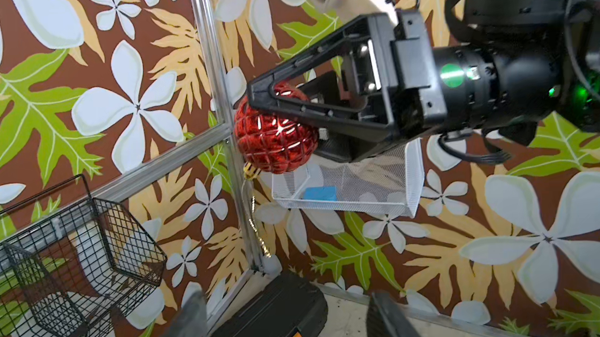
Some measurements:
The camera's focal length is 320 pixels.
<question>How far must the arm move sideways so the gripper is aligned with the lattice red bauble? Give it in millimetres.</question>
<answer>7mm left</answer>
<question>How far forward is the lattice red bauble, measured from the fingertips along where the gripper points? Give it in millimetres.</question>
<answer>about 98mm</answer>
